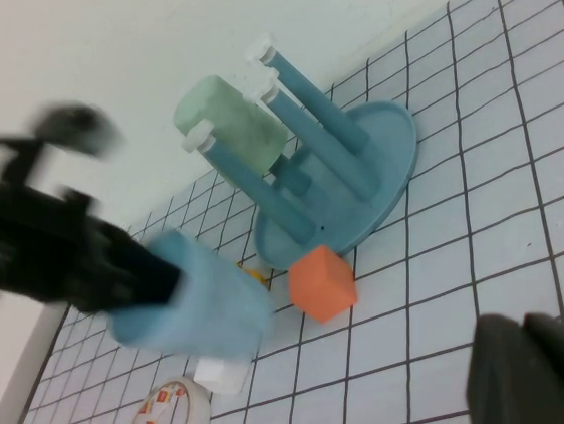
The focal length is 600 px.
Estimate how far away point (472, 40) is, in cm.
46.1
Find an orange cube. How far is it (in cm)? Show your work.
Position in the image: (322, 292)
Edges: (303, 258), (339, 313)
Span in the image = √((339 - 303)² + (313 - 258)²) = 66 px
Actual span ≈ 4.2 cm
Distance = focal length · actual span / span in the image = 600 · 4.2 / 66 = 38.2 cm
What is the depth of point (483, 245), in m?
0.343
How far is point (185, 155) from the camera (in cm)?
66.0
